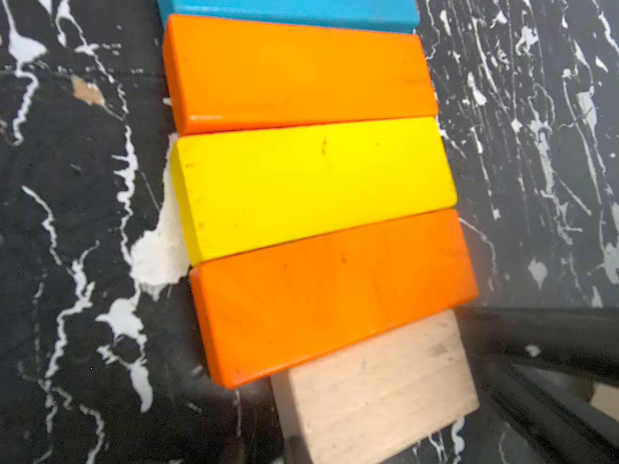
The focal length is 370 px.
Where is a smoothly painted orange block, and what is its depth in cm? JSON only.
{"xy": [287, 302], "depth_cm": 9.3}
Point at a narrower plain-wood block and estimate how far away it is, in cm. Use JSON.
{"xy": [376, 395], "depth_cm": 9.9}
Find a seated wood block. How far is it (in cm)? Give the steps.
Location: (264, 186)
Edge pixels: (300, 127), (324, 233)
Apparent size = sqrt((324 - 300)^2 + (233 - 127)^2) = 109 px
Real size: about 2.8 cm
Depth = focal length * real size / apparent size = 370 * 2.8 / 109 = 9.5 cm
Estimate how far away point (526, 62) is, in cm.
17.9
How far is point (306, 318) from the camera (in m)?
0.09
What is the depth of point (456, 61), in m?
0.16
